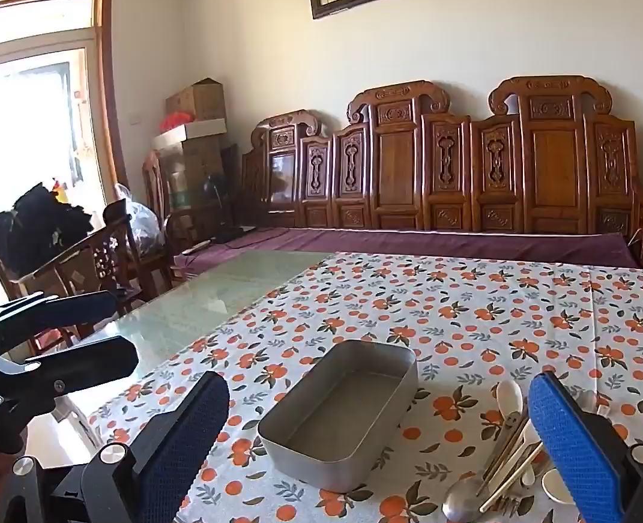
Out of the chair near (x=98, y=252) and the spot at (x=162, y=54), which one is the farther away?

spot at (x=162, y=54)

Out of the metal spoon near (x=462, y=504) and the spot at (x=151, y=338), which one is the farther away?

spot at (x=151, y=338)

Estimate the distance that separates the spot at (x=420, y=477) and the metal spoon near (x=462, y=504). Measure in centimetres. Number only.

6.1

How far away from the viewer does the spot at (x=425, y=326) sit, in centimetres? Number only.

61.2

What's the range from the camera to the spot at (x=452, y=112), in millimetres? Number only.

1489

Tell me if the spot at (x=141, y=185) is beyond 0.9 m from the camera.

yep

